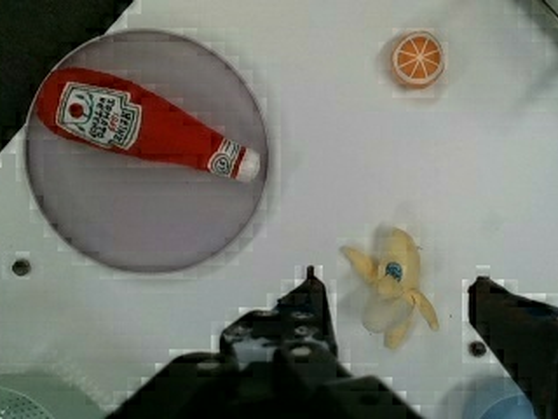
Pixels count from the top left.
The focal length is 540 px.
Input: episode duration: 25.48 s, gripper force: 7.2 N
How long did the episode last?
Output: 25.48 s
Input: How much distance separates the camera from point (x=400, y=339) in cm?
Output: 55.9 cm.
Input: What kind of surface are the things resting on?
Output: A plain white tabletop
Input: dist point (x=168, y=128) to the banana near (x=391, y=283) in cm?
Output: 27.3 cm.
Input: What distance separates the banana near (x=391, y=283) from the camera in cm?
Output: 55.7 cm.
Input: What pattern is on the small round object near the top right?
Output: It has orange wedges divided by pale lines, like a citrus slice.
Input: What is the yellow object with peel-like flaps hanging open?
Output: It is a toy banana, partly peeled.
